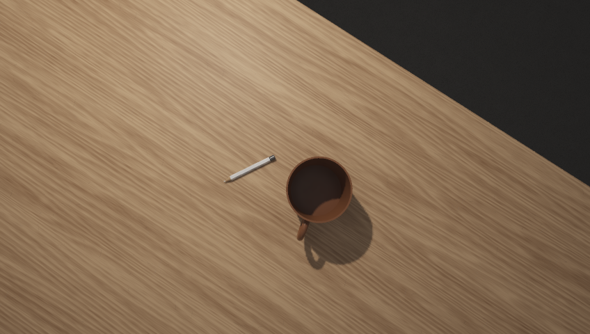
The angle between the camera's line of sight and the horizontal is 86 deg.
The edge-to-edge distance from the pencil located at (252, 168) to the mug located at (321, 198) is 4 cm.
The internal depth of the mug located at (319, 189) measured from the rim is 9 cm.
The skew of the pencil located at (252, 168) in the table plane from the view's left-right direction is 26 deg.
